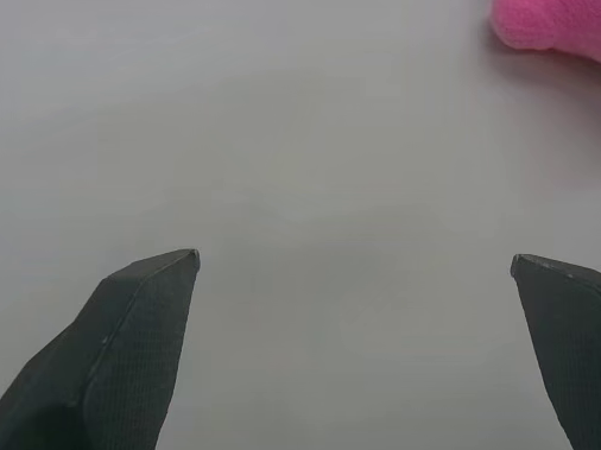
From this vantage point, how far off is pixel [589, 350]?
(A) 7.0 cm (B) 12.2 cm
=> (A) 7.0 cm
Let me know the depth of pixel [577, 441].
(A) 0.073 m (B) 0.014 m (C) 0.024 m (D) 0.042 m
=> (A) 0.073 m
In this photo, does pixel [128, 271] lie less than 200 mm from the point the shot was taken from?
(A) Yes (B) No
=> (A) Yes
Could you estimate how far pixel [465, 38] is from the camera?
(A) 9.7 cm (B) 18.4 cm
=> (B) 18.4 cm
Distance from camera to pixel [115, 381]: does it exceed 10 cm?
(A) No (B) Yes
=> (A) No
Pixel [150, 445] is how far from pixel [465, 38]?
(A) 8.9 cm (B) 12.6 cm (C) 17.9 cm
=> (C) 17.9 cm
